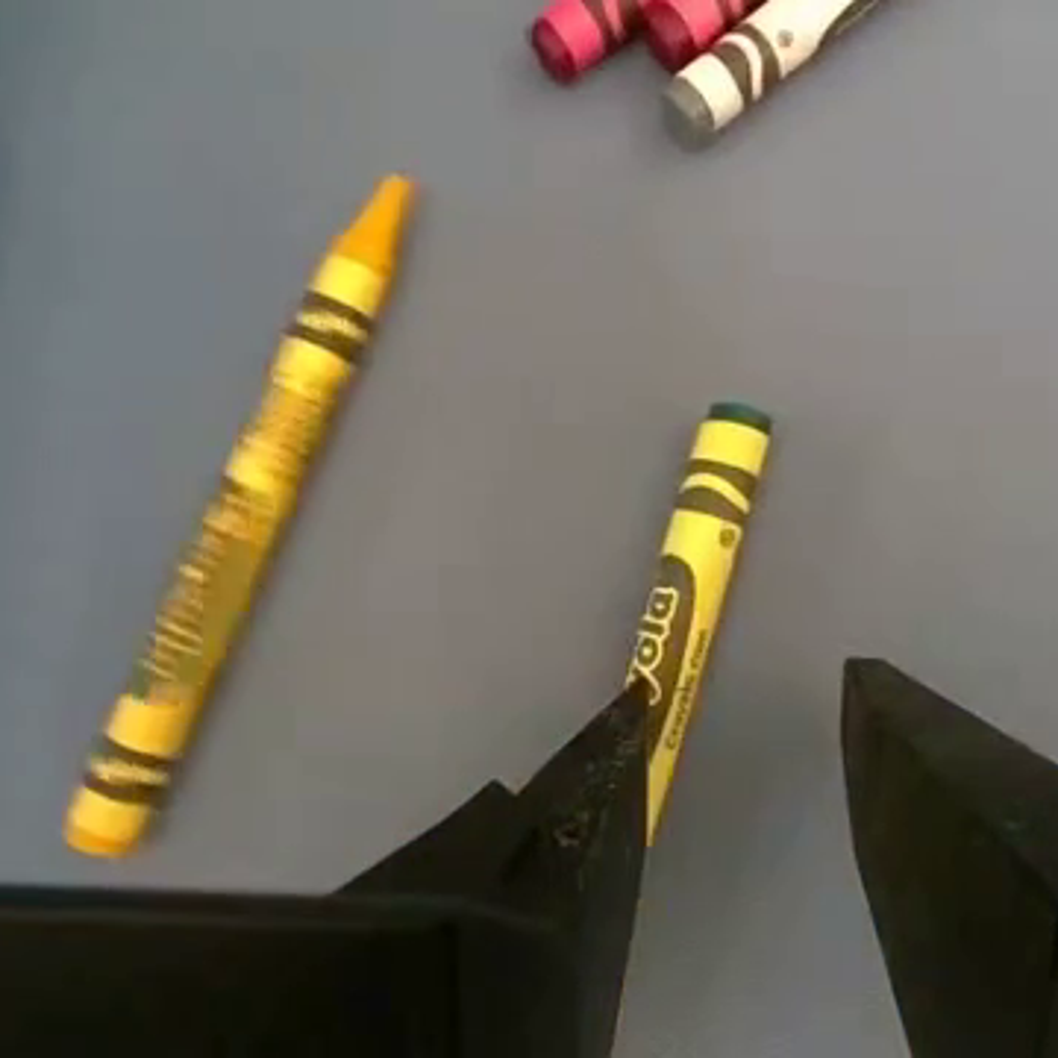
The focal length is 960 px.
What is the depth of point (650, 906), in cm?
11.4
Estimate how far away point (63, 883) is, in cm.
12.1
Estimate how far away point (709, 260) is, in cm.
12.4
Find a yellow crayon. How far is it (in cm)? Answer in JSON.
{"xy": [139, 747], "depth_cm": 11.6}
